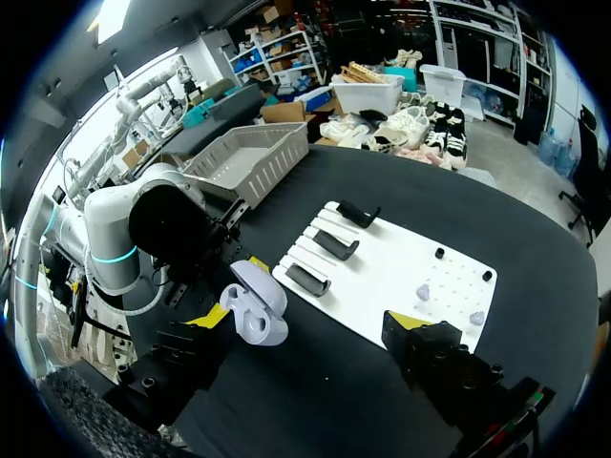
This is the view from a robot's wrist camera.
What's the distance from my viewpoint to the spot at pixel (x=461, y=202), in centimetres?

It's about 27.1 cm away.

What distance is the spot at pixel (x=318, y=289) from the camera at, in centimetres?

Roughly 23.9 cm from the viewpoint.

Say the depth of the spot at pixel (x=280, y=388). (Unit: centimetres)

Roughly 20.4 cm.

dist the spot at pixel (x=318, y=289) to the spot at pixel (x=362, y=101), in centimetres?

Close to 116.0 cm.

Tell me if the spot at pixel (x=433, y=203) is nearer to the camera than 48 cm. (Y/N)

Y

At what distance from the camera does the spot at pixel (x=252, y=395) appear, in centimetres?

Somewhere near 20.4 cm.

